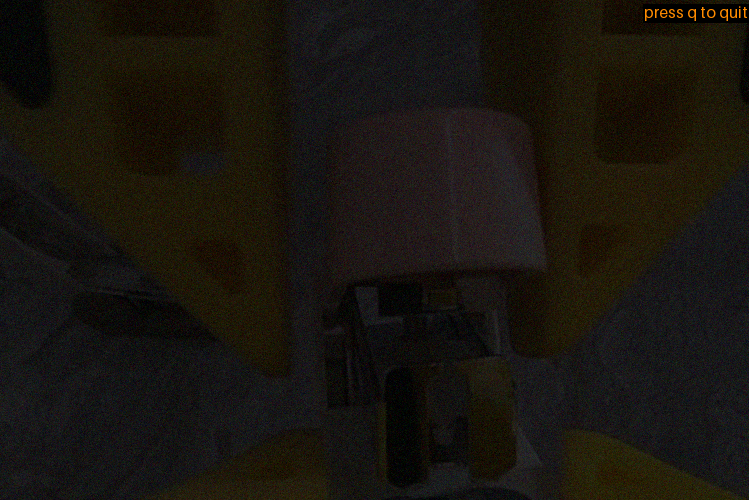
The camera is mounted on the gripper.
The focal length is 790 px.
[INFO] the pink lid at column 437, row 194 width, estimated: 20 millimetres
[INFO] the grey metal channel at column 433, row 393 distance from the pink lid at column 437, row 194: 20 millimetres
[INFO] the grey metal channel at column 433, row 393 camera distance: 75 millimetres
